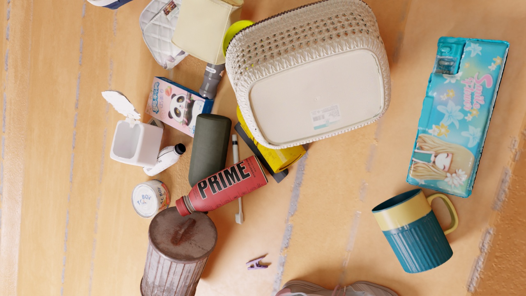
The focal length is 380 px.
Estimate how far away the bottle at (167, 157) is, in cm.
84.9
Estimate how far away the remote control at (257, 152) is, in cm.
74.1
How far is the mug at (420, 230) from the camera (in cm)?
58.4
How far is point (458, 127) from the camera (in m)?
0.542
